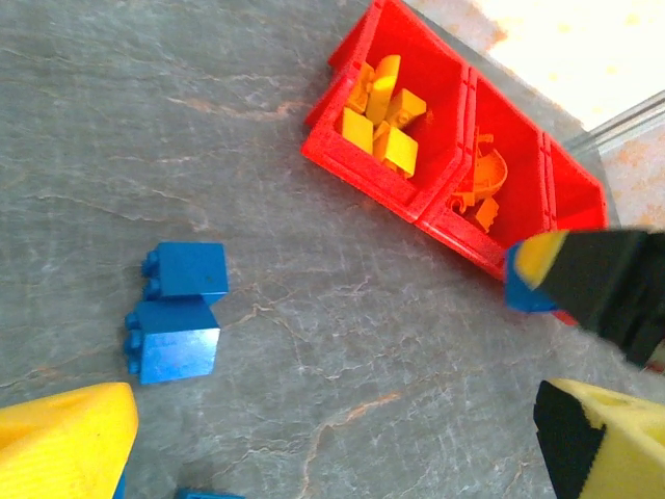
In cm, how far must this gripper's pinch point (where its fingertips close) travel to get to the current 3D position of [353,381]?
22.2

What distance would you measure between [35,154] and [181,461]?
0.197 m

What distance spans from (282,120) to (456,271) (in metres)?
0.226

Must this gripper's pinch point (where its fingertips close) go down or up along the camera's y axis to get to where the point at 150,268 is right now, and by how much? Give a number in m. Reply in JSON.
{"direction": "up", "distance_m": 0.024}

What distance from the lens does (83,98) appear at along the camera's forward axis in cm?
26.6

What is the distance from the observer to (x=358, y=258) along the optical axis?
349mm

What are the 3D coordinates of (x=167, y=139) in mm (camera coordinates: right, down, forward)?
(-114, -79, 290)

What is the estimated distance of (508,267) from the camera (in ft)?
0.893

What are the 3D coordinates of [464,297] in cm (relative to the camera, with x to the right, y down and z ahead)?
(13.8, 4.7, 40.9)

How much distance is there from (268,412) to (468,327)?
0.222m

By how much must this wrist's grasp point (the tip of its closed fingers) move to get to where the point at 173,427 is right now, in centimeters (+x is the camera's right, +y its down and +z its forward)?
(-8.9, 6.6, 13.7)

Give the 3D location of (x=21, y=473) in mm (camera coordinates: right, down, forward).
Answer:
(-49, 36, 65)

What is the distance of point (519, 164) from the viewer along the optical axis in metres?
0.454

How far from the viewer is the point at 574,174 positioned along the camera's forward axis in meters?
0.481

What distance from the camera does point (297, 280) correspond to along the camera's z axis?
0.309 m

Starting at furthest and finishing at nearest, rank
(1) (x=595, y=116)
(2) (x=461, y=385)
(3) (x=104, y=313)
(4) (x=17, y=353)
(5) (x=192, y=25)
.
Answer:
(1) (x=595, y=116) → (2) (x=461, y=385) → (5) (x=192, y=25) → (3) (x=104, y=313) → (4) (x=17, y=353)

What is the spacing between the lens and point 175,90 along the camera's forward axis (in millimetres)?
306

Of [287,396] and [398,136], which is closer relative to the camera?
[287,396]

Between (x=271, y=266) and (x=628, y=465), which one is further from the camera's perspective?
(x=271, y=266)

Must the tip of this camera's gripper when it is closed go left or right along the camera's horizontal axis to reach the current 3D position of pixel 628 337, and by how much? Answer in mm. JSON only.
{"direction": "right", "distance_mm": 147}

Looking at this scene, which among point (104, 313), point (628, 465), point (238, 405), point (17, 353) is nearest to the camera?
point (628, 465)

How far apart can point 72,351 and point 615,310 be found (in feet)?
0.924

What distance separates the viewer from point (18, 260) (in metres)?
0.218

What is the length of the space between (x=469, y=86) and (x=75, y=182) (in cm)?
34.6

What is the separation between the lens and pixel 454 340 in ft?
1.244

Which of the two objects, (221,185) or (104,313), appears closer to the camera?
(104,313)

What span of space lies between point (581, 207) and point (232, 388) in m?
0.467
